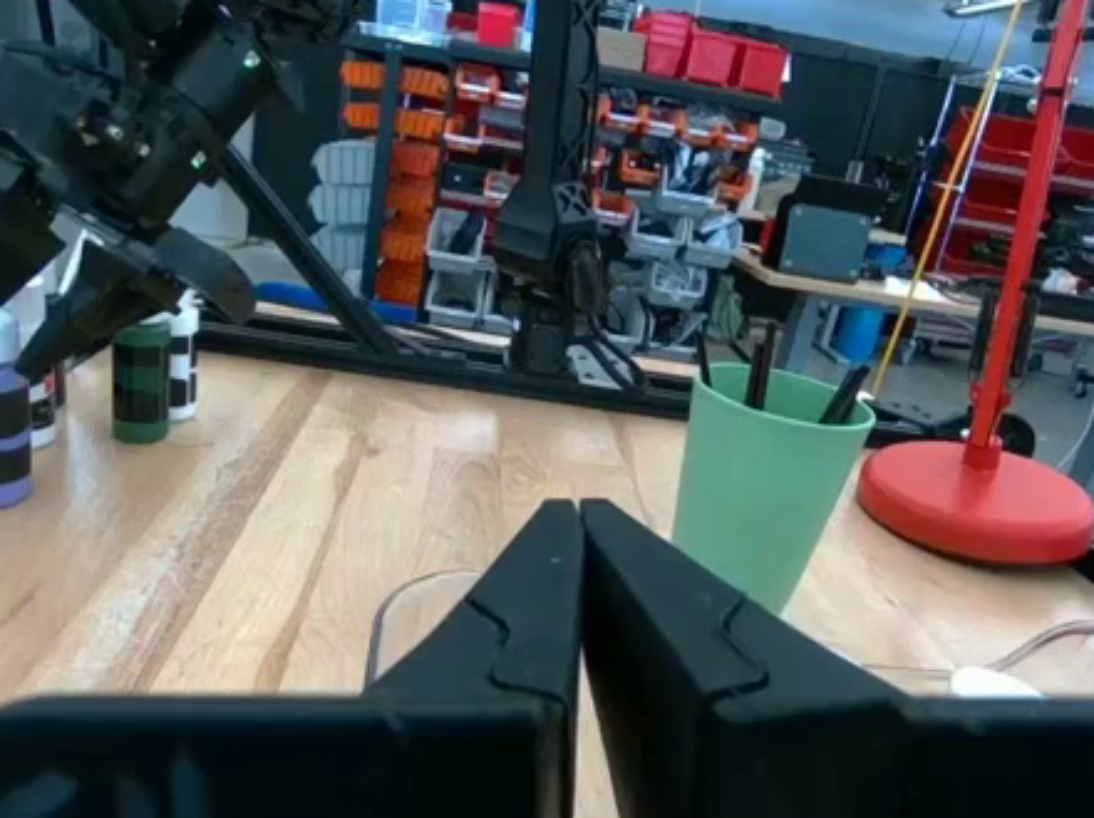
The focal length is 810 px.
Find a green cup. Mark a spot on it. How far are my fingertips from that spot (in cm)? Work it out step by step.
Where the fingertips would meet: pixel (572, 530), depth ≈ 10.9 cm
Green cup: pixel (770, 462), depth ≈ 36.2 cm
Ahead = object depth - fingertip depth = 36.2 - 10.9 = 25.3 cm
Right of the fingertips ≈ 11.4 cm
Down from the fingertips ≈ 1.3 cm
Straight-line distance = √(ahead² + right² + down²) = √(25.3² + 11.4² + 1.3²) = 27.8 cm
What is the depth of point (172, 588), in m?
0.371
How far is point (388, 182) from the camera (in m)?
2.501
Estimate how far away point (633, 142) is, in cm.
212.9
